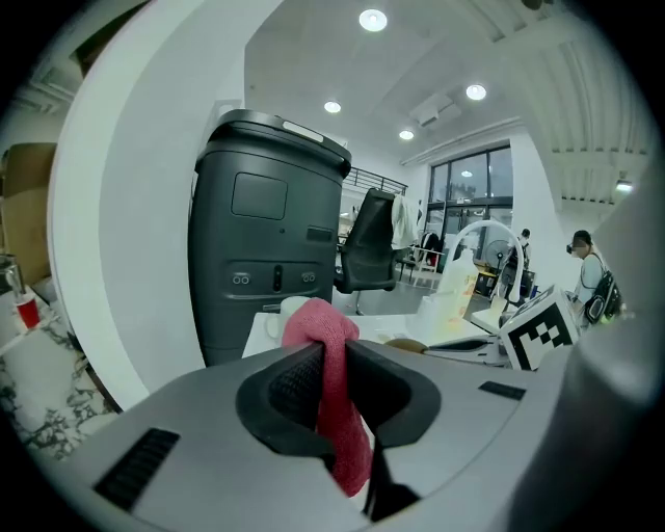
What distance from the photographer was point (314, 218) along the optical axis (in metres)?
0.549

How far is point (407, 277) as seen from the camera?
150.80 inches

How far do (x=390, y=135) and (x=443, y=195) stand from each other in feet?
10.523

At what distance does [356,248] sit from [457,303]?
2.133 feet

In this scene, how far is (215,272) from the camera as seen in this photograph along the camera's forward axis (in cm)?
40.7

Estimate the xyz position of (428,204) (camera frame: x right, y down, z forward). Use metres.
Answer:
(4.175, -2.725, 6.070)

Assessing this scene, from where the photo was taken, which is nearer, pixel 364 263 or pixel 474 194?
pixel 364 263

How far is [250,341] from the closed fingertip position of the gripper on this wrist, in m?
0.256

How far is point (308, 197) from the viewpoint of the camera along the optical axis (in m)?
0.514

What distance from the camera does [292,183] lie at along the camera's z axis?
470mm

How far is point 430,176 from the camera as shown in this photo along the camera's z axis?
588.6 centimetres

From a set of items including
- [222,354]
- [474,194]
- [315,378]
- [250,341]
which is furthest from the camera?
[474,194]

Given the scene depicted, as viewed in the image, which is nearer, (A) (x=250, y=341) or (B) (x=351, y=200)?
(A) (x=250, y=341)

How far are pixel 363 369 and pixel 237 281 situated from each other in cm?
48.1

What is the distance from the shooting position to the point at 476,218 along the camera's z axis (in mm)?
3988

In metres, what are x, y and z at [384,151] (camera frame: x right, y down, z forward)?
(2.015, -4.546, 5.251)

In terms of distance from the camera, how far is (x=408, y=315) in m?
0.470

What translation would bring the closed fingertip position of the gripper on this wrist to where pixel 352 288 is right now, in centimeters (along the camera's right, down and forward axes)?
(10.7, 8.6, 84.3)

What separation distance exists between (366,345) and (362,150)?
665.8 centimetres

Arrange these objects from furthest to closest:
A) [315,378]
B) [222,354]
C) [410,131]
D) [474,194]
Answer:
[410,131] → [474,194] → [222,354] → [315,378]

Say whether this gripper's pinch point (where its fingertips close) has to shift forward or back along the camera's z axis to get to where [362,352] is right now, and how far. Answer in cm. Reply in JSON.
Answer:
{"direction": "back", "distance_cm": 2.3}

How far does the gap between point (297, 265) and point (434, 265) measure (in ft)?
14.501

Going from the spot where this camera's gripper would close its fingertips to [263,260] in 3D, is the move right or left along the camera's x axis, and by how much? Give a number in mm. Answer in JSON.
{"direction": "left", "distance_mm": 233}

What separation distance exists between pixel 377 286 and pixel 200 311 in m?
0.988

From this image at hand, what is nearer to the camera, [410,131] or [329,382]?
[329,382]

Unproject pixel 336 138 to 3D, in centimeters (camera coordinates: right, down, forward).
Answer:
(7.5, -456.5, 472.9)

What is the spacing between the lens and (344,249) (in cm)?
94.6
